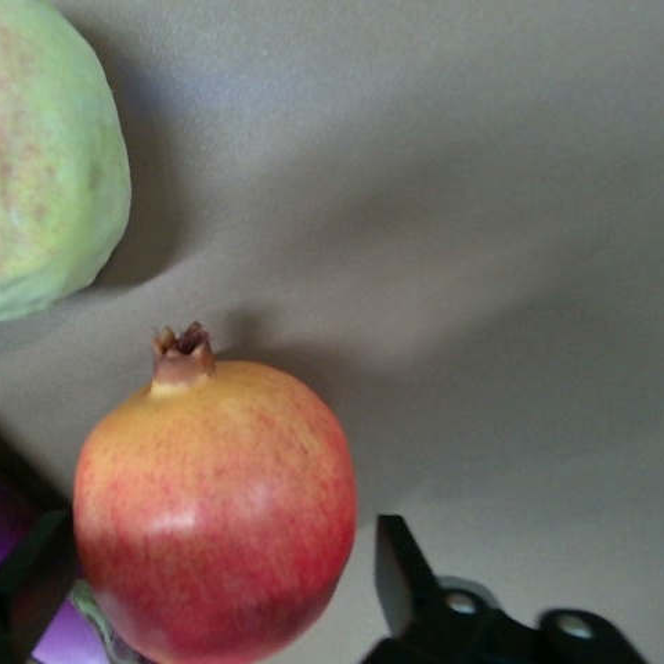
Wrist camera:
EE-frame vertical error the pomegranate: 30 mm up
